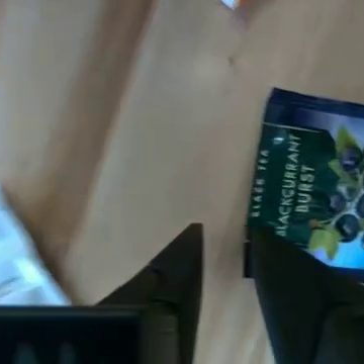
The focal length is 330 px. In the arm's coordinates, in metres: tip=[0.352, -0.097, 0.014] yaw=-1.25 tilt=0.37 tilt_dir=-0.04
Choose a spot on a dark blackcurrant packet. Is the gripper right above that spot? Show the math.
Dark blackcurrant packet: pixel (348, 187)
Where the gripper would land: (228, 237)
Gap right in the picture ≈ 0.045 m
Gap up in the picture ≈ 0.018 m
Picture right, in the arm's axes = (cos(yaw), sin(yaw)) = (cos(-1.25), sin(-1.25)) = (0.315, -0.949)
Picture up, in the arm's axes = (-sin(yaw), cos(yaw)) = (0.949, 0.315)
Move = gap right × picture right + gap up × picture up = 0.045 × (0.315, -0.949) + 0.018 × (0.949, 0.315) = (0.031, -0.037) m
Goal = tip + move = (0.352, -0.097) + (0.031, -0.037) = (0.383, -0.134) m
Length of the move = √(0.031² + (-0.037)²) = 0.048 m
Lined up (within 0.02 m)? 0.048 ≥ 0.02, so no
